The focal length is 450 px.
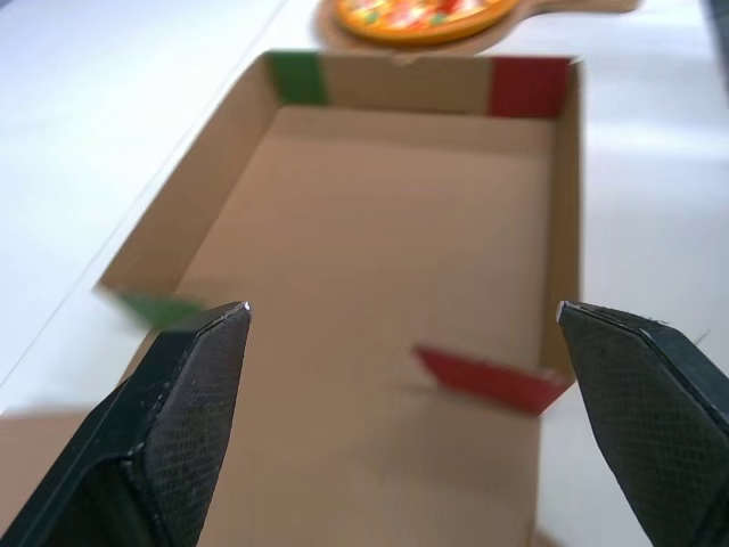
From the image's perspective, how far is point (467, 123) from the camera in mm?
322

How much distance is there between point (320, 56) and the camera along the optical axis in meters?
0.320

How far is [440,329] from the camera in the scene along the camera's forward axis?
0.229 m

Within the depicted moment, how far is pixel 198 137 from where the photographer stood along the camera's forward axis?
279mm

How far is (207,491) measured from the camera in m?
0.075

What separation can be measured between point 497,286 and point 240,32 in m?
0.391

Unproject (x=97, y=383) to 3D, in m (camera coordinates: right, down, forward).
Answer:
(-0.149, 0.061, 0.248)

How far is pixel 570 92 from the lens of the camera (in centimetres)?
28.4

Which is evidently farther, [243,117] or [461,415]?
[243,117]

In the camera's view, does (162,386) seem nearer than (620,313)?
Yes

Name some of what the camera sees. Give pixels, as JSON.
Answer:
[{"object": "box tray", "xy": [387, 229]}]

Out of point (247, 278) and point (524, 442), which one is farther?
point (247, 278)

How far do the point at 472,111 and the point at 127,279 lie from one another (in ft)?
0.820

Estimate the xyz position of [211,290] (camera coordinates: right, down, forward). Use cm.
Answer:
(-9.3, 1.0, 27.0)

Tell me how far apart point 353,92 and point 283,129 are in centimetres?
6.1

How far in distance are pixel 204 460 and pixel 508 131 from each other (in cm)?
29.8

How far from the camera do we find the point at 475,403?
208 mm

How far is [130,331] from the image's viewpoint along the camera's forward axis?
264 millimetres
